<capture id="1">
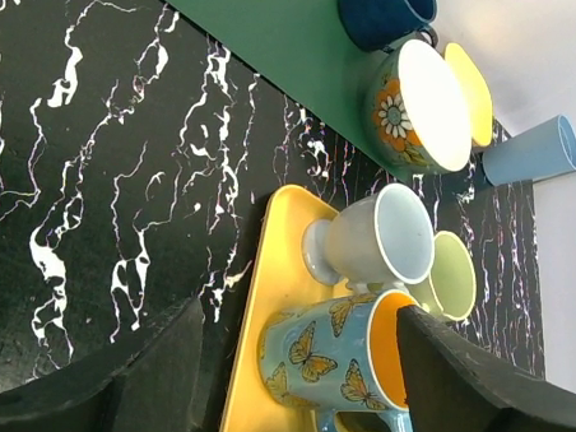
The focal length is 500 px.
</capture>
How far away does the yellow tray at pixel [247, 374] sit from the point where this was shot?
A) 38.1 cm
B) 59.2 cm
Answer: A
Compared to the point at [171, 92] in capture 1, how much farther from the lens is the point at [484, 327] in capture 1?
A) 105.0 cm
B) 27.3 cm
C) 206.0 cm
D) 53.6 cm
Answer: B
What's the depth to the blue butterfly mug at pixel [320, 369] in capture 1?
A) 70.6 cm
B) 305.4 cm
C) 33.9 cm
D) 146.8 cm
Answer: C
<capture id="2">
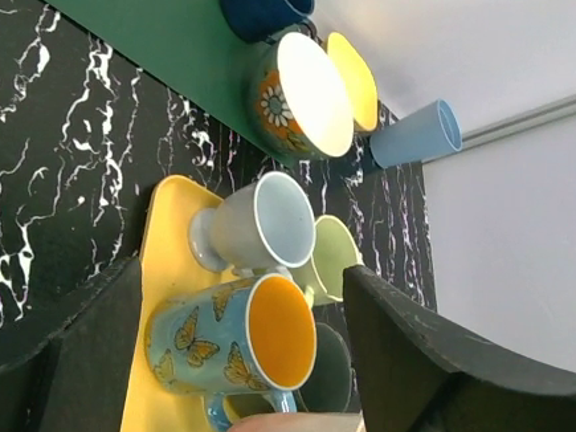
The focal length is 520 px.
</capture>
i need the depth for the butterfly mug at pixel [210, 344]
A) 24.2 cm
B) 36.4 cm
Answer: B
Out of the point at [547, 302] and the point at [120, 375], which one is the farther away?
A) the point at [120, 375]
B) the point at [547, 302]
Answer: B
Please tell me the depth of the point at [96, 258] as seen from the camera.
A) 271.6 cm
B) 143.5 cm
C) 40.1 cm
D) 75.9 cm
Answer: C
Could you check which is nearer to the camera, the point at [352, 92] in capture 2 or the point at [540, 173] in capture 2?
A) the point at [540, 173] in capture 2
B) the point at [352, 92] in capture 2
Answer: B
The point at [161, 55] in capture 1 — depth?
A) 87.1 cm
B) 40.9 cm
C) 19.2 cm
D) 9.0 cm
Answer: B
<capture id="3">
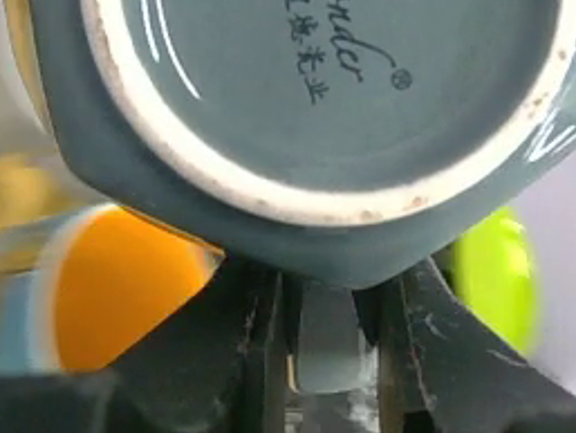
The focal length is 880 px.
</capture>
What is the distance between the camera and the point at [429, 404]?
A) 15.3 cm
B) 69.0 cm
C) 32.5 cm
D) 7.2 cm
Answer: D
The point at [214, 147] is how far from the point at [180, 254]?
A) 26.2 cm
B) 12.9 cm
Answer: A
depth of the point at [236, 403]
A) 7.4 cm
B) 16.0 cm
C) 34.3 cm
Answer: A
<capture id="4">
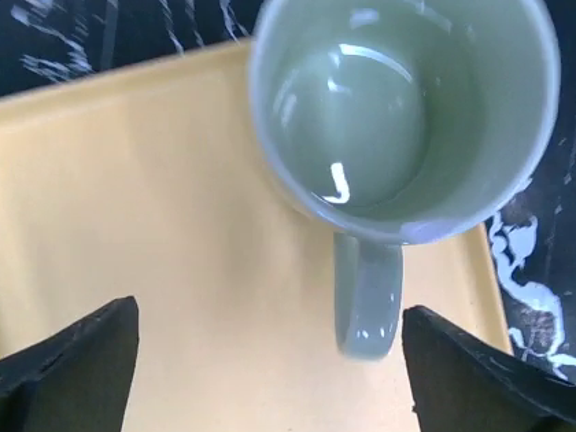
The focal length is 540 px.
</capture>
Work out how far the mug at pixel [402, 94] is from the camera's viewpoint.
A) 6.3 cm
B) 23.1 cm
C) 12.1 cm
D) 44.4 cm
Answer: B
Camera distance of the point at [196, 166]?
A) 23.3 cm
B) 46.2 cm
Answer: A
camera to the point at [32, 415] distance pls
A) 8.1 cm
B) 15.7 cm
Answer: A
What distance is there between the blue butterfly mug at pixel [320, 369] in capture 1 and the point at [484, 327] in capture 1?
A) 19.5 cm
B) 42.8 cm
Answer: B
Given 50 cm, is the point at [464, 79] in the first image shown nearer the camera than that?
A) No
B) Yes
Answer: A
